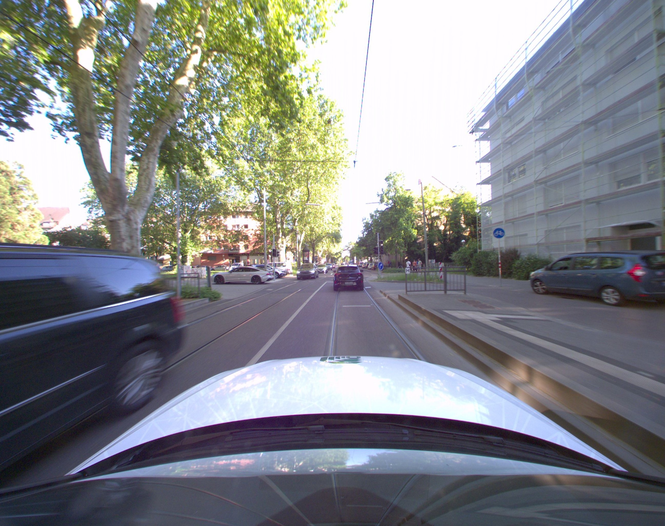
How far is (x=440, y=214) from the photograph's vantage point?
139 ft

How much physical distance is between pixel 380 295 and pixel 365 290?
2.78m

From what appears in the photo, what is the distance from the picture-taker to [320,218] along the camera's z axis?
32.9 meters

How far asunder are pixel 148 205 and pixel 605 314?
595 inches

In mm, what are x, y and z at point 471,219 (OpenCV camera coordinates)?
(21645, -6657, 40083)

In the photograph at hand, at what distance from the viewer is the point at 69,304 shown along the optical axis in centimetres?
342

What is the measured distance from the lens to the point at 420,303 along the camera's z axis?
22.8 feet

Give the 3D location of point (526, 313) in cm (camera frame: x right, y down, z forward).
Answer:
(460, 125, 604)

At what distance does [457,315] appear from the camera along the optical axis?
18.1ft

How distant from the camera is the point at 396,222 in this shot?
1400 inches

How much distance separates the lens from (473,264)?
856 inches

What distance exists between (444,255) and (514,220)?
28265 mm

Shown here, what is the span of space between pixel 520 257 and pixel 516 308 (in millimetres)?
13392

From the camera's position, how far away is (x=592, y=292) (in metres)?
8.24

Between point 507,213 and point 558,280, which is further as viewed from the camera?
point 507,213

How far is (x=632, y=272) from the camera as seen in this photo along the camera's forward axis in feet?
23.1

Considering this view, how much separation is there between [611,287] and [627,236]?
5.91 meters

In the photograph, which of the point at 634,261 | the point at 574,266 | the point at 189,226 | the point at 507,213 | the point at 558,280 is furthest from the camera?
the point at 189,226

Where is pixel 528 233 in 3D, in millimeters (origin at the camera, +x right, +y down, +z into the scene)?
(13961, -2041, 18164)

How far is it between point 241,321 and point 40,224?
1653 inches

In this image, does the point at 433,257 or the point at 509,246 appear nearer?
the point at 509,246

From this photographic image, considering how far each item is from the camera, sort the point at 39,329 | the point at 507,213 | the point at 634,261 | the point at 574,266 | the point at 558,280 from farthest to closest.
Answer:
the point at 507,213 → the point at 558,280 → the point at 574,266 → the point at 634,261 → the point at 39,329

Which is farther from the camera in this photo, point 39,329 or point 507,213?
point 507,213
